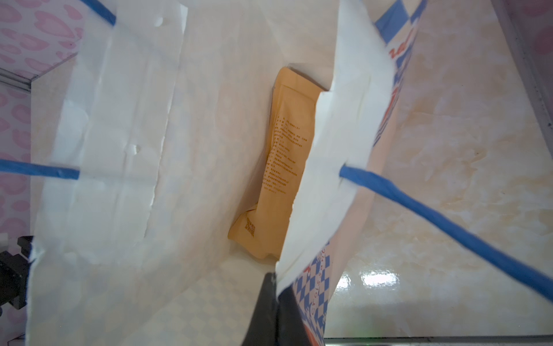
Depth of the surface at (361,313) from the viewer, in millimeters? 289mm
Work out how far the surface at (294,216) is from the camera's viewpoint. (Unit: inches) 3in
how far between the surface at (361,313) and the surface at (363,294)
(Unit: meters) 0.03m
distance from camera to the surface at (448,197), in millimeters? 271mm
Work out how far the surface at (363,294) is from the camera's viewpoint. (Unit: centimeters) 29cm
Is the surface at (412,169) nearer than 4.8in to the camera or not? No
